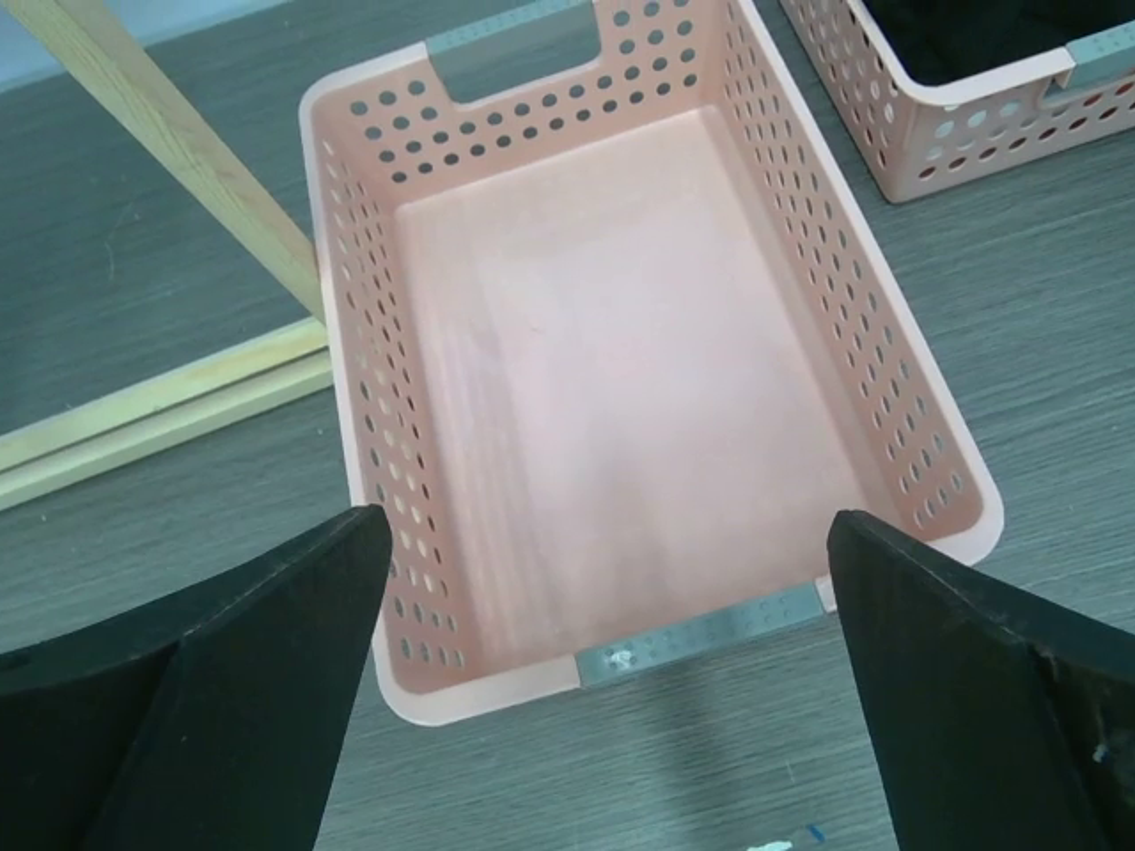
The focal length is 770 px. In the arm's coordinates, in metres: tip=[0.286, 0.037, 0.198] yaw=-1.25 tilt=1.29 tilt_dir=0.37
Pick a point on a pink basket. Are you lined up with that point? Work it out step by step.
Pink basket: at (641, 385)
Going straight down, the gripper lands at: (666, 622)
Offset right in the image ≈ -0.017 m
Offset up in the image ≈ 0.126 m
Image right, in the arm's axes = (cos(yaw), sin(yaw)) = (cos(-1.25), sin(-1.25)) = (0.315, -0.949)
Image up, in the arm's axes = (-sin(yaw), cos(yaw)) = (0.949, 0.315)
Move = offset right · image right + offset up · image up = -0.017 · (0.315, -0.949) + 0.126 · (0.949, 0.315) = (0.114, 0.056) m
New position = tip + move = (0.286, 0.037) + (0.114, 0.056) = (0.400, 0.093) m
Distance to move = √(0.114² + 0.056²) = 0.127 m
Lined up (within 0.02 m)? 0.127 ≥ 0.02, so no
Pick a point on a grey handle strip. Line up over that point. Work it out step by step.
Grey handle strip: at (791, 607)
Going straight down, the gripper lands at: (666, 622)
Offset right in the image ≈ 0.039 m
Offset up in the image ≈ 0.004 m
Image right, in the arm's axes = (cos(yaw), sin(yaw)) = (cos(-1.25), sin(-1.25)) = (0.315, -0.949)
Image up, in the arm's axes = (-sin(yaw), cos(yaw)) = (0.949, 0.315)
Move = offset right · image right + offset up · image up = 0.039 · (0.315, -0.949) + 0.004 · (0.949, 0.315) = (0.016, -0.036) m
New position = tip + move = (0.286, 0.037) + (0.016, -0.036) = (0.302, 0.001) m
Distance to move = √(0.016² + (-0.036)²) = 0.039 m
Lined up to begin with (within 0.02 m)? 0.039 ≥ 0.02, so no
